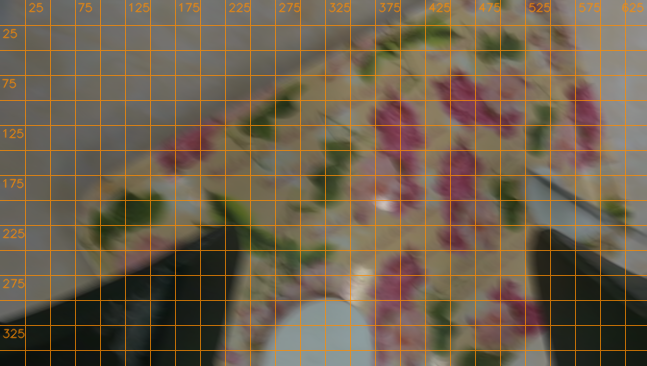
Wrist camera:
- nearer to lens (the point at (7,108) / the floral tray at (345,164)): The point at (7,108).
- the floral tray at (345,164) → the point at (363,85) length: 43 millimeters.
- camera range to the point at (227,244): 142 millimeters.
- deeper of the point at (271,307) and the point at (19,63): The point at (271,307).
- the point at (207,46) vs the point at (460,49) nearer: The point at (207,46).
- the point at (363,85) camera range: 267 millimeters.
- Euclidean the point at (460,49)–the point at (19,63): 216 millimeters.
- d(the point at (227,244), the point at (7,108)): 128 millimeters.
